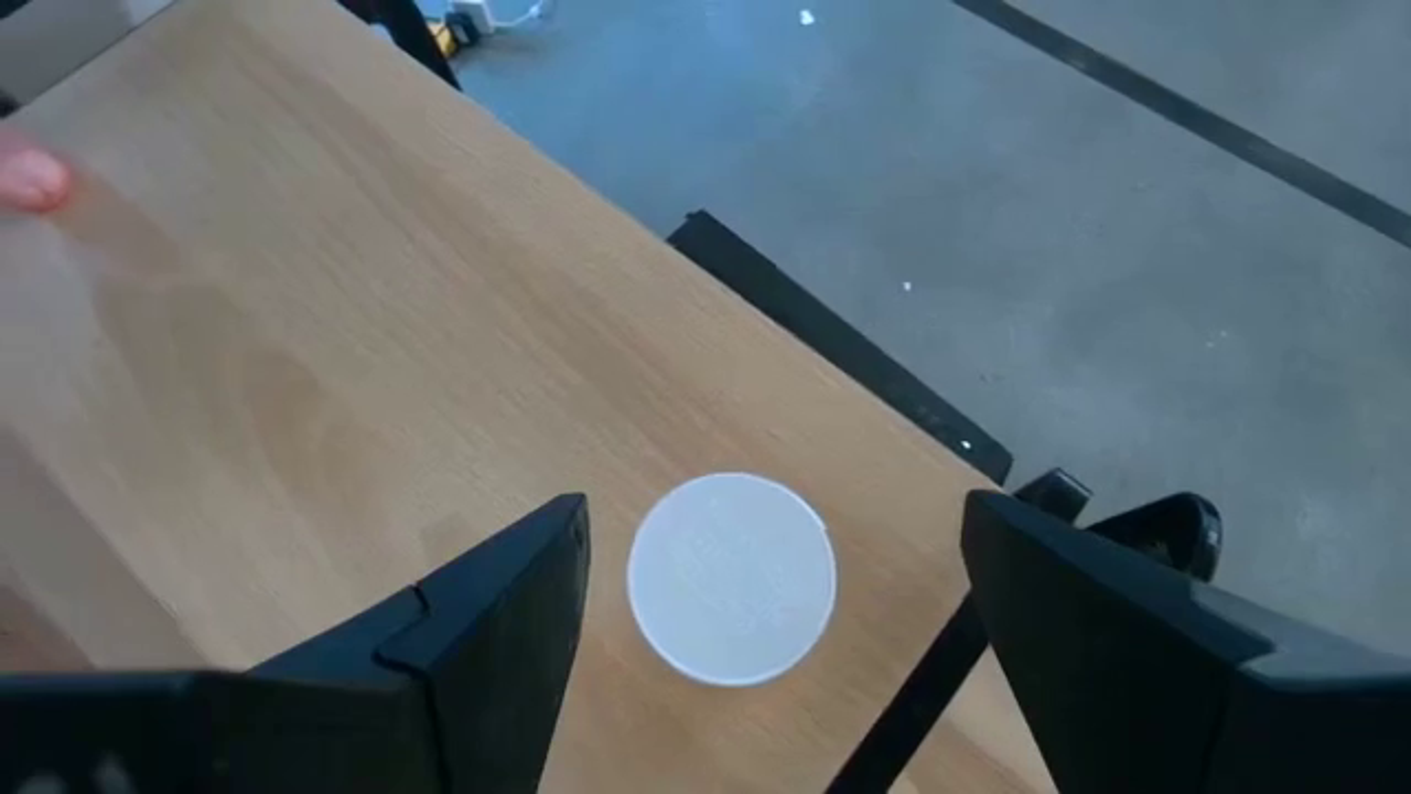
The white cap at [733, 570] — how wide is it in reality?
4.4 cm
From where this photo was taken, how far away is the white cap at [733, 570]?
15.3 cm
